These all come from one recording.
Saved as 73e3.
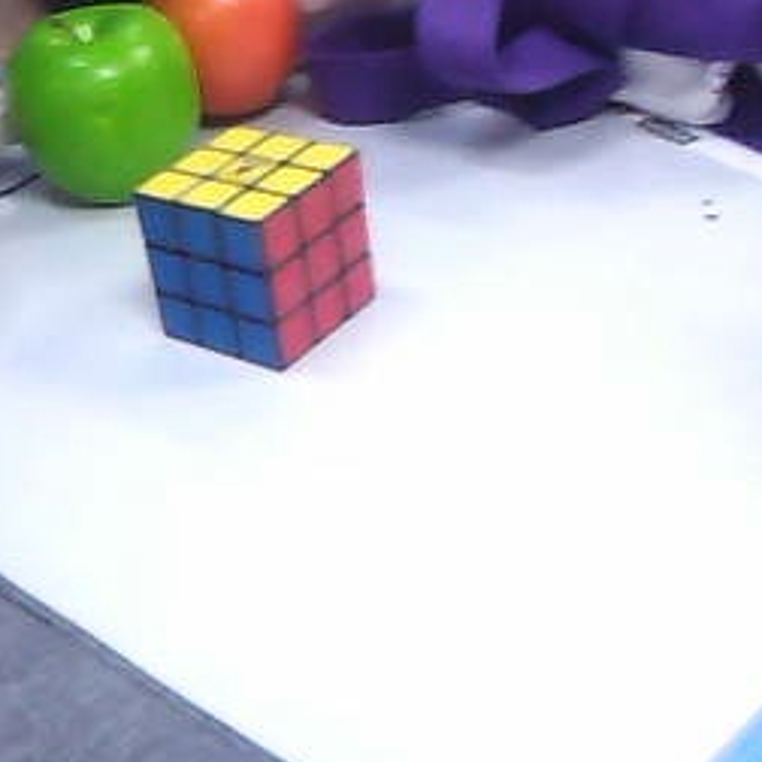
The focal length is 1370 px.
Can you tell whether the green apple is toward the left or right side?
Left
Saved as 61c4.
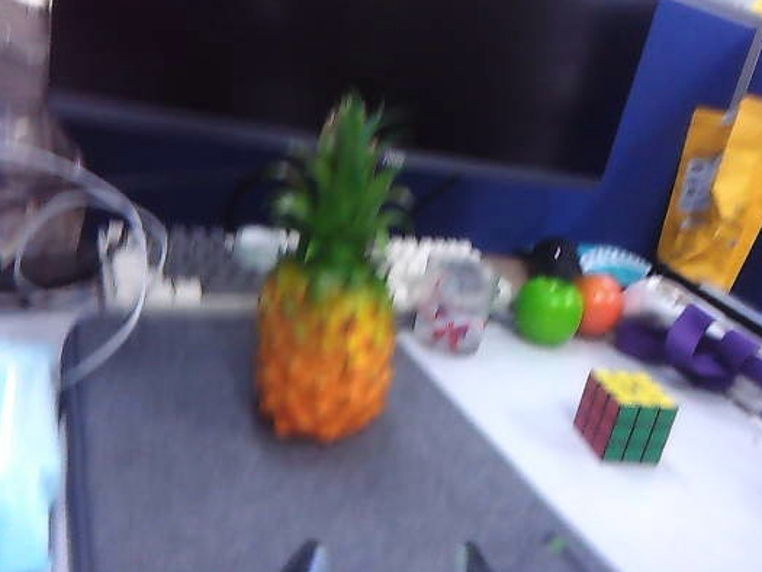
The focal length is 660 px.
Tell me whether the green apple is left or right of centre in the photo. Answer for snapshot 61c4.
Right
